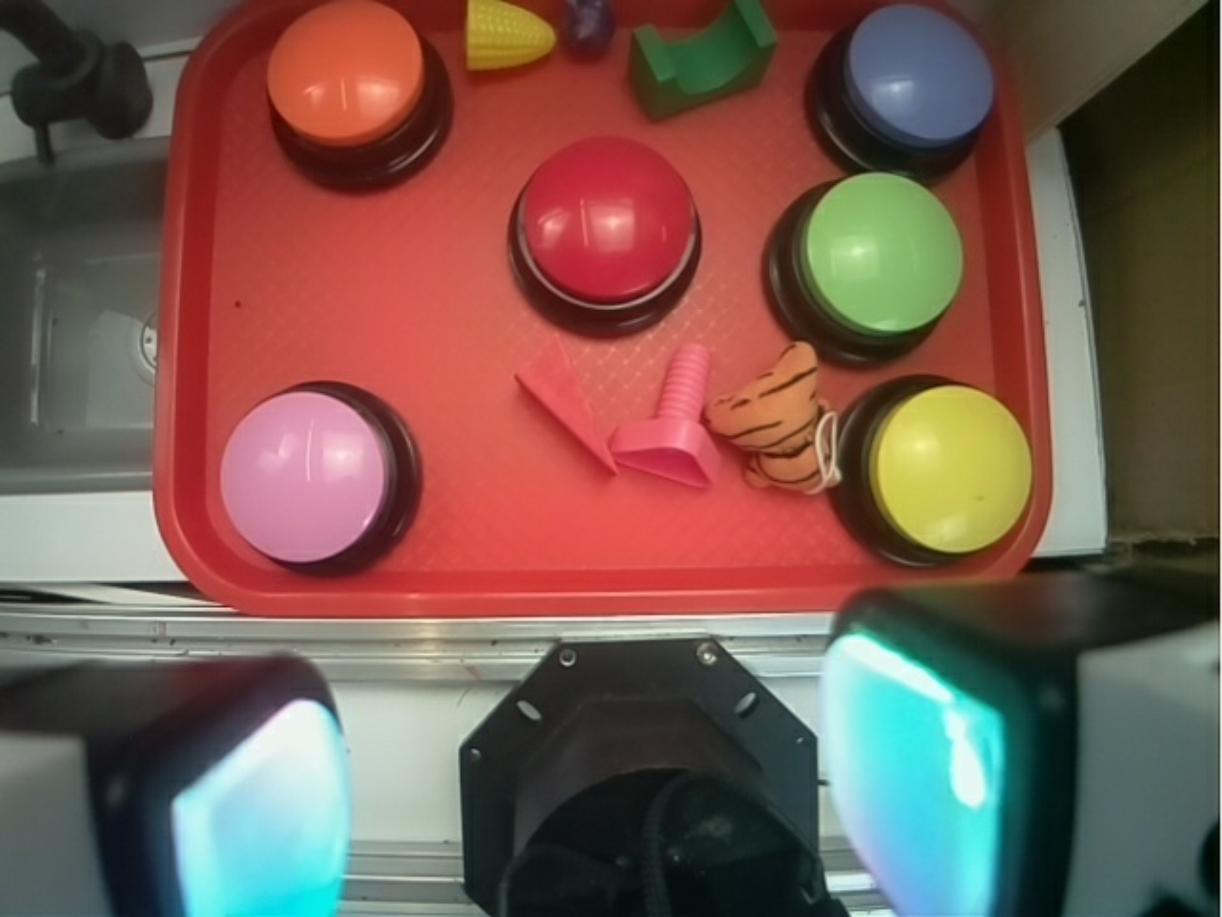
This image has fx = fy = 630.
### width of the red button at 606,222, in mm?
To fit around the red button at 606,222, the fingers should spread 76 mm.

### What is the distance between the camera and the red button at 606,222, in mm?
In camera coordinates, the red button at 606,222 has a depth of 256 mm.

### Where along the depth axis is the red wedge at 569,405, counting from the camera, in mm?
The camera is separated from the red wedge at 569,405 by 259 mm.

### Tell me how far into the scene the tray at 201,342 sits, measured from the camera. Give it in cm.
From where the picture was taken, the tray at 201,342 is about 28.3 cm away.

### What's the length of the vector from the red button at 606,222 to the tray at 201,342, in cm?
The segment joining the red button at 606,222 and the tray at 201,342 has a length of 19.2 cm.

